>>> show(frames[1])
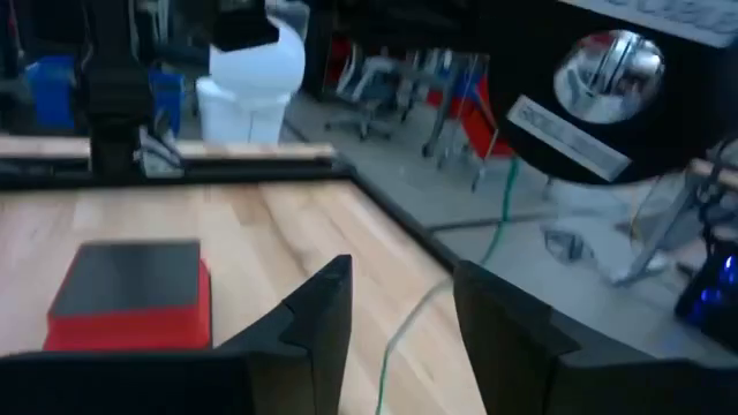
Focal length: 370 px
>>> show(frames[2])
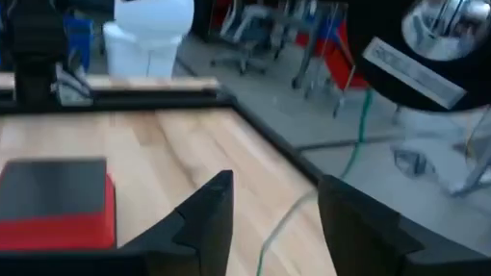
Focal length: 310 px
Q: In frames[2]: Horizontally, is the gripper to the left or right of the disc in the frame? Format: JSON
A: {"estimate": "left"}
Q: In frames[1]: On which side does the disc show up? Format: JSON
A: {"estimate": "right"}
